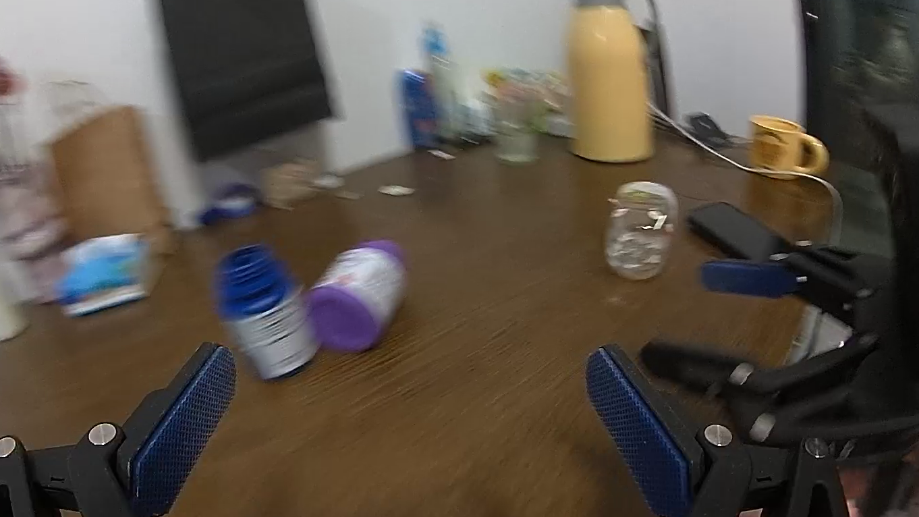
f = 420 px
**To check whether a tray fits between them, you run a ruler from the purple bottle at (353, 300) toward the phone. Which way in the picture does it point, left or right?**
Right.

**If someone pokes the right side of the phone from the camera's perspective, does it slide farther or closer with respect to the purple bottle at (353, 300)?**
Closer.

